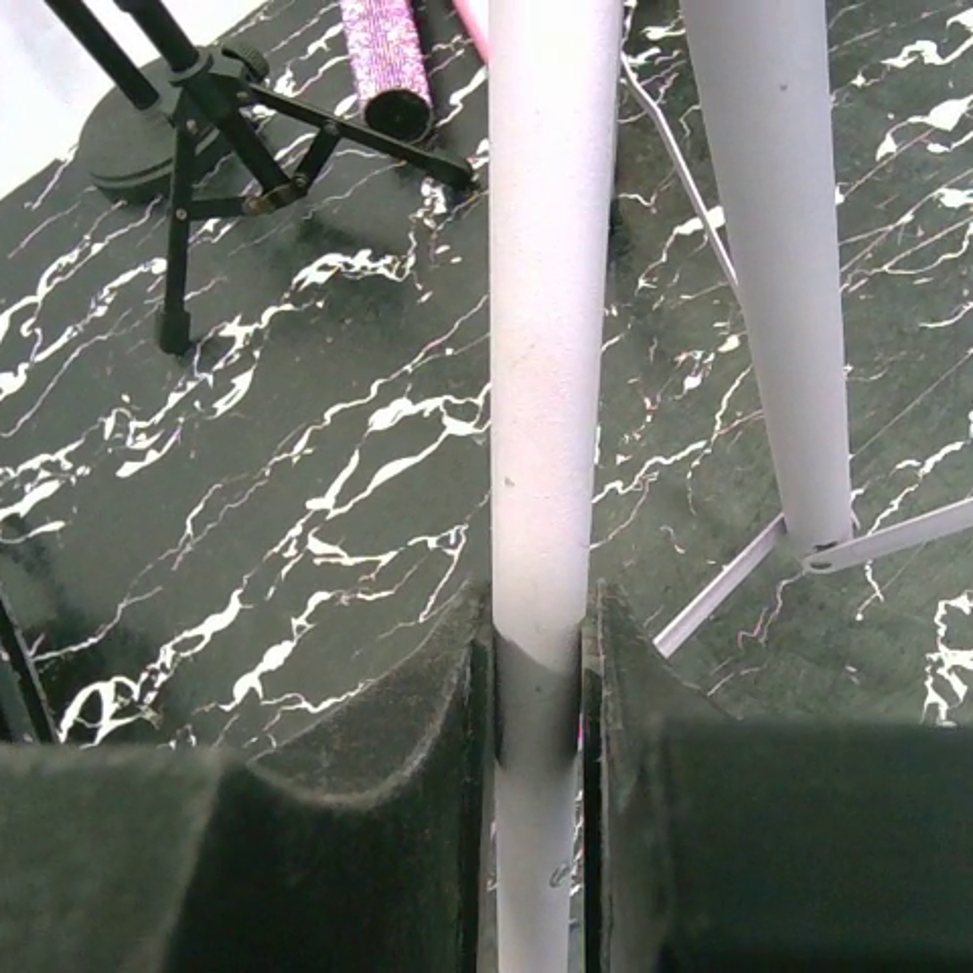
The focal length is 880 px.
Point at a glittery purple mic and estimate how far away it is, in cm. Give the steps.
Pixel: (384, 45)
Edges: (356, 74), (422, 62)
Span in pixels = sqrt((422 - 356)**2 + (74 - 62)**2) = 67 px
Real span ~ 3.4 cm
Distance = focal length * real span / span in pixels = 880 * 3.4 / 67 = 44.7 cm
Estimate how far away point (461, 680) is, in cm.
9.7
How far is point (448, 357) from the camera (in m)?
0.39
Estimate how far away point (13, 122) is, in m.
0.55
